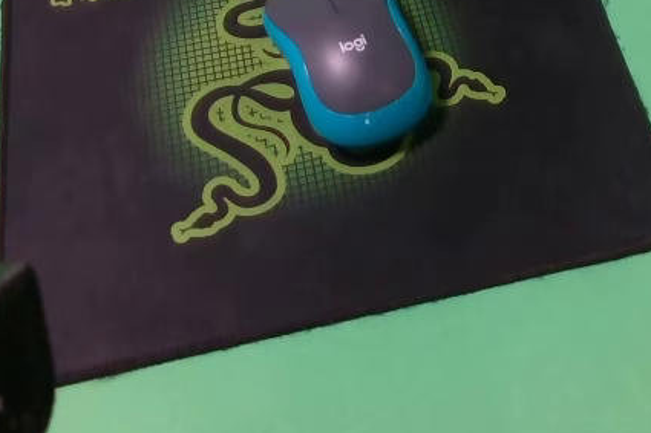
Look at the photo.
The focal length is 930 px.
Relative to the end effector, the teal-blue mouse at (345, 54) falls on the left.
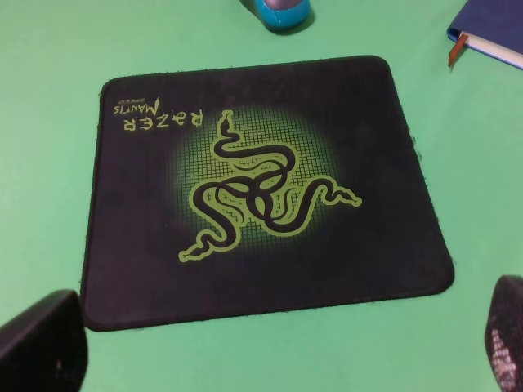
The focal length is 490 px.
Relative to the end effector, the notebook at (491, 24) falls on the right.
